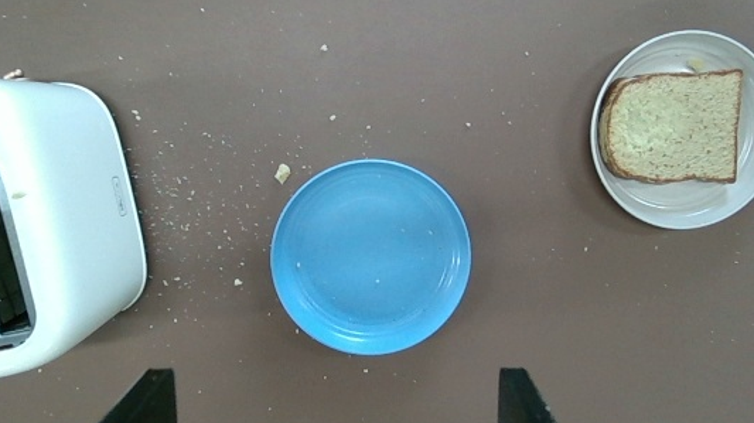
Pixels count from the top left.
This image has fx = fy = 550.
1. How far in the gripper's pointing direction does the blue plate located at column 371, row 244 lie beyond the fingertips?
39.2 centimeters
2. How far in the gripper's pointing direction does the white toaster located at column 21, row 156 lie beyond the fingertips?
22.7 centimeters
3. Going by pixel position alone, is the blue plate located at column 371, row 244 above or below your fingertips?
Above
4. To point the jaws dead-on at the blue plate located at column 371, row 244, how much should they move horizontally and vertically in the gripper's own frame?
Right 0.7 centimeters, then down 4.4 centimeters
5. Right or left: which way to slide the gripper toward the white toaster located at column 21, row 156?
Left
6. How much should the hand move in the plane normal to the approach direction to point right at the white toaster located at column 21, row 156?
Left 24.0 centimeters, then up 5.4 centimeters
